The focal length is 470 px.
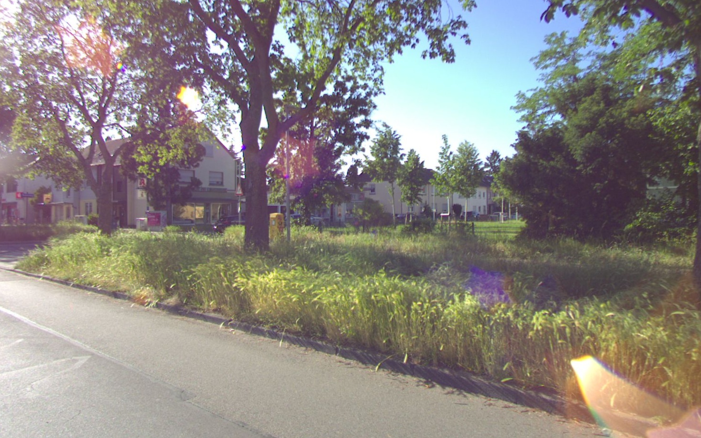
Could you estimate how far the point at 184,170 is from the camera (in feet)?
137

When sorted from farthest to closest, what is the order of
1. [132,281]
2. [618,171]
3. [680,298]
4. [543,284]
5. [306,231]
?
[306,231] > [618,171] > [132,281] > [543,284] > [680,298]

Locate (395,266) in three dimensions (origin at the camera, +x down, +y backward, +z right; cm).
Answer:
(84, -882, 82)

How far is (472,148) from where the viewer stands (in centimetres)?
4111

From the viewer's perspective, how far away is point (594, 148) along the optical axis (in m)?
14.4

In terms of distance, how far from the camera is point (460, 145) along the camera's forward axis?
134 feet

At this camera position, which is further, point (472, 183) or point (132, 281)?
point (472, 183)

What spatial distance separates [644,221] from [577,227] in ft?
11.6

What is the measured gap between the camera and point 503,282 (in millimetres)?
7143

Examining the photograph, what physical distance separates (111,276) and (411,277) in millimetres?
5681

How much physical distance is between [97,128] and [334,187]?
11009 mm

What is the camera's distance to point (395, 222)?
20302mm

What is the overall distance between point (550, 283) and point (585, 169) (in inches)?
388

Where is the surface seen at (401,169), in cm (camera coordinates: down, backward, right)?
(-332, -3239, 346)

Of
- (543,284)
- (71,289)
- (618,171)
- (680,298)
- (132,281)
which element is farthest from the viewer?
(618,171)

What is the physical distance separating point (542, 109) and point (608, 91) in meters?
14.3

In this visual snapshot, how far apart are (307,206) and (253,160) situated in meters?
11.7

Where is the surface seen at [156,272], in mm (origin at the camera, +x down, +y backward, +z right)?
(962, -8678, -3599)

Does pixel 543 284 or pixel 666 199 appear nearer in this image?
pixel 543 284

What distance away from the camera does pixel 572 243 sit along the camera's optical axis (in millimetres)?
14537

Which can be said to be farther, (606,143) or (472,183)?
(472,183)

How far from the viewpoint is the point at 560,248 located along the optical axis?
14477 mm

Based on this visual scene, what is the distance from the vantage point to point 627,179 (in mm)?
14802
